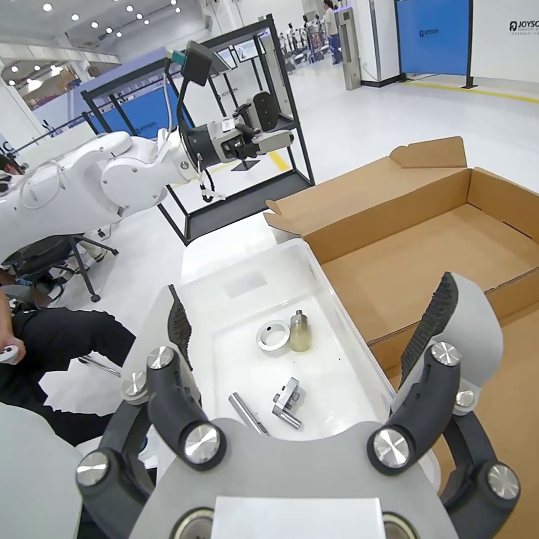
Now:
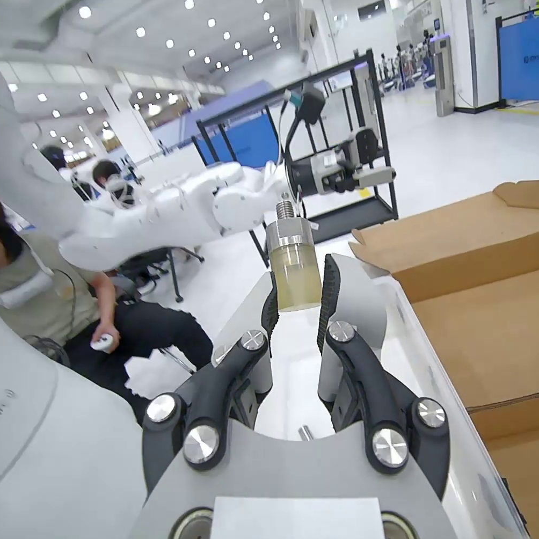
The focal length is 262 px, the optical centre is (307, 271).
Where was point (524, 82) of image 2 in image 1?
[421, 56]
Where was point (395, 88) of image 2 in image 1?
[306, 61]
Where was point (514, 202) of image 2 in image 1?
[406, 164]
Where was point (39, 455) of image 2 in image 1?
out of view
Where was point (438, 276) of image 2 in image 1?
[345, 235]
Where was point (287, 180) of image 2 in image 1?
[184, 147]
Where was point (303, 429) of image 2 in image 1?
[234, 397]
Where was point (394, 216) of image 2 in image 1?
[310, 187]
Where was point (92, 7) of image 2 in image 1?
out of view
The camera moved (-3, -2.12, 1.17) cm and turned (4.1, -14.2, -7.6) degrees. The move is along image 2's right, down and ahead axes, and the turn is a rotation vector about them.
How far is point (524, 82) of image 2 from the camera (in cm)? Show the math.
Match in image 1: (421, 56)
Lens distortion: too large to triangulate
Estimated depth ≈ 282.1 cm
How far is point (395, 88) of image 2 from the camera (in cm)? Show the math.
Match in image 1: (306, 61)
Lens distortion: too large to triangulate
Estimated depth ≈ 451.1 cm
